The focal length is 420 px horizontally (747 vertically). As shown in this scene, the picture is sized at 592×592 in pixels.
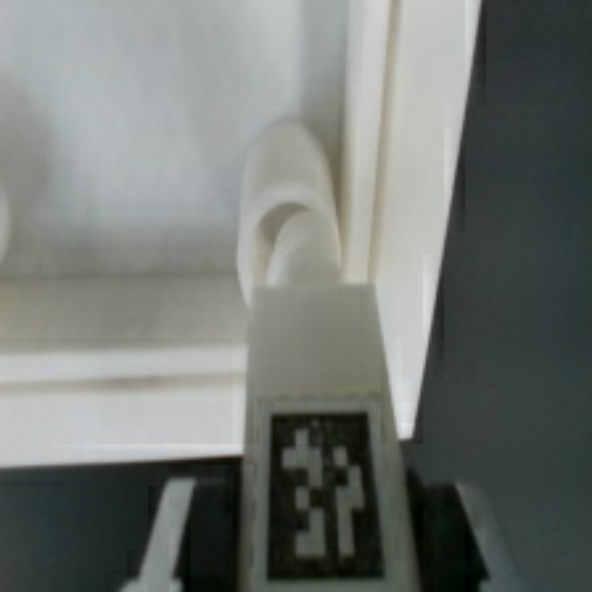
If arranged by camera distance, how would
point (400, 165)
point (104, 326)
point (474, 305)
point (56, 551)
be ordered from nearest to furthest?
point (400, 165)
point (104, 326)
point (474, 305)
point (56, 551)

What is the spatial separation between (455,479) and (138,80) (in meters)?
0.183

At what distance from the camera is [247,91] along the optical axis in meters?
0.142

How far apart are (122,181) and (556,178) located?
0.163 metres

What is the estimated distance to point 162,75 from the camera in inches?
5.43

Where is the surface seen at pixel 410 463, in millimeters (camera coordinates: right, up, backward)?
(56, -49, -212)

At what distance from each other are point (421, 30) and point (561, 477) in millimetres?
181

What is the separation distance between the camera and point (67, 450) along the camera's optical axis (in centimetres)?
15.4

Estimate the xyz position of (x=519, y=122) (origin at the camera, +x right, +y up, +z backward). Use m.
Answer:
(0.080, 0.035, -0.153)

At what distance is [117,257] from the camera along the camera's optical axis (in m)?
0.159

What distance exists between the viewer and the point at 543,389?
0.200m

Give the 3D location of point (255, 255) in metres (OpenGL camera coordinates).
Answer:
(-0.015, 0.007, -0.139)

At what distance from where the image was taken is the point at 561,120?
0.154 meters

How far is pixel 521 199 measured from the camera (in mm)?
164

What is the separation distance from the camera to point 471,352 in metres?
0.190

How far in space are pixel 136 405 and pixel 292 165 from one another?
0.074 meters

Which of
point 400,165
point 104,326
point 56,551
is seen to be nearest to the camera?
point 400,165

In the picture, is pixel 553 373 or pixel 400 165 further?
pixel 553 373

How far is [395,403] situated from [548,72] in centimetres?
8.5

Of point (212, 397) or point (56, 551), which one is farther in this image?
point (56, 551)

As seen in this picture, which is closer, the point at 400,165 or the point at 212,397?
the point at 400,165

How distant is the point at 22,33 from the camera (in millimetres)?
130

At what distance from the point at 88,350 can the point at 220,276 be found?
4.8cm
